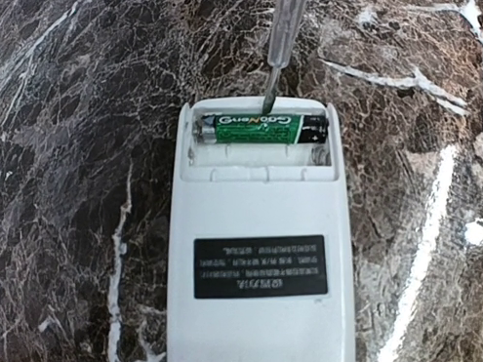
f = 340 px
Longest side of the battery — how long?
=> 4.4 cm
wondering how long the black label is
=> 3.6 cm
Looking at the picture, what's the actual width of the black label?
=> 1.6 cm
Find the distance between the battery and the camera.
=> 11.0 cm
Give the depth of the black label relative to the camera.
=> 9.1 cm
